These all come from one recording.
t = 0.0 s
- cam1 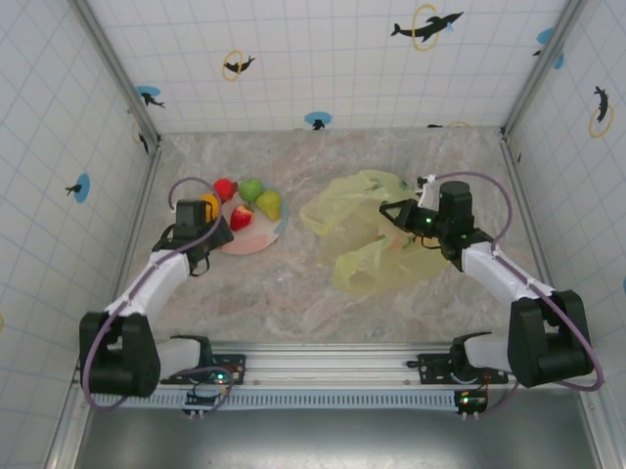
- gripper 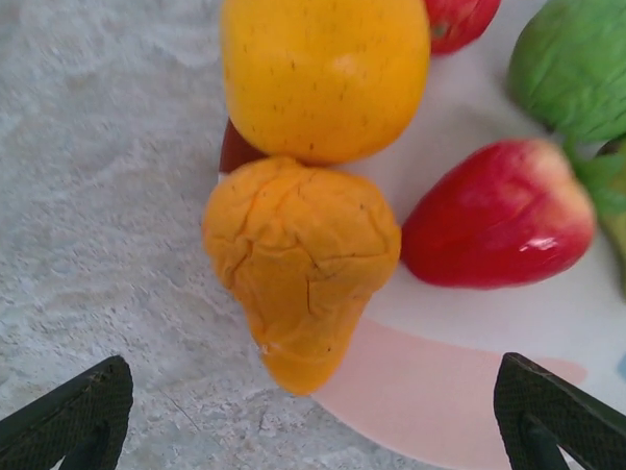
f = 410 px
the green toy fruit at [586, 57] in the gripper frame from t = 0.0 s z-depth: 164 mm.
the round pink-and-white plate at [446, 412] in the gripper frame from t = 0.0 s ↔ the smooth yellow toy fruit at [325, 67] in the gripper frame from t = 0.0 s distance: 149 mm.
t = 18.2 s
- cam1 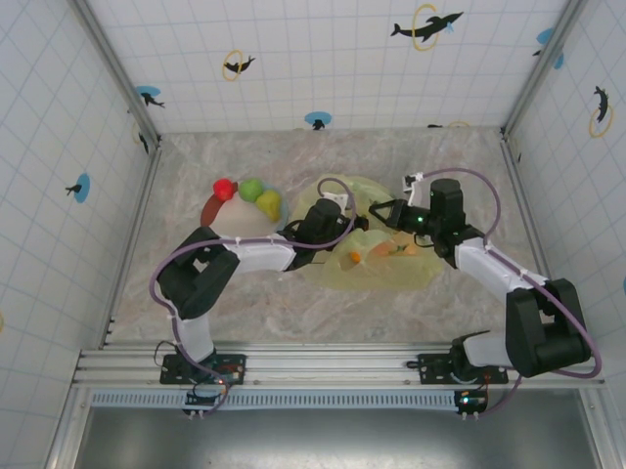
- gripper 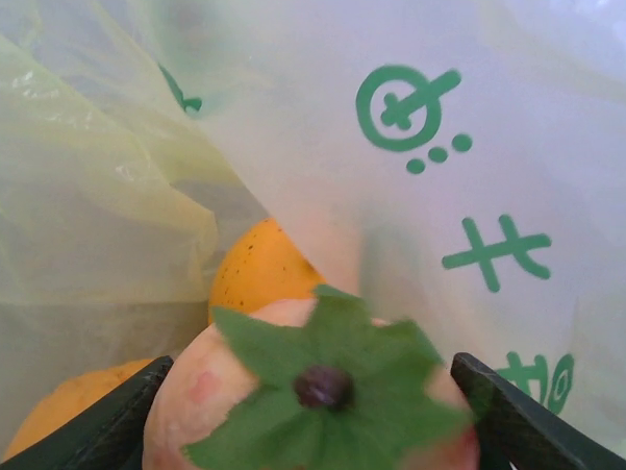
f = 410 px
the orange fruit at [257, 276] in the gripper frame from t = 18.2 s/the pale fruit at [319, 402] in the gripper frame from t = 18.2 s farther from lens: The orange fruit.
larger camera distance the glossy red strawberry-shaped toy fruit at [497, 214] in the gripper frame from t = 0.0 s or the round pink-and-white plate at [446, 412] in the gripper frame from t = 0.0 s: The round pink-and-white plate.
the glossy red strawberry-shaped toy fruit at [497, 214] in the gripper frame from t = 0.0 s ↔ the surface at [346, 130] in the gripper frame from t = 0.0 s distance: 66 mm.
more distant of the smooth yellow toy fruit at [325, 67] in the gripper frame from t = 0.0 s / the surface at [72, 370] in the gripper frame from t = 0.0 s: The surface at [72, 370] in the gripper frame from t = 0.0 s.
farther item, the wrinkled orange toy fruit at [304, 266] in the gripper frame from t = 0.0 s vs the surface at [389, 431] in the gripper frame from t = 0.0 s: The surface at [389, 431] in the gripper frame from t = 0.0 s.
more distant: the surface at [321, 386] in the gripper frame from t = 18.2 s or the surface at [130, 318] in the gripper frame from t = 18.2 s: The surface at [130, 318] in the gripper frame from t = 18.2 s.
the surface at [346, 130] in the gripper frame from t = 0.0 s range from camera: 136 mm.
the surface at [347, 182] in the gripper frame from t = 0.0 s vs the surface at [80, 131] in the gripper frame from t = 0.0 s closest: The surface at [347, 182] in the gripper frame from t = 0.0 s.
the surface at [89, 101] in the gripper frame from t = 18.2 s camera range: 185 mm.
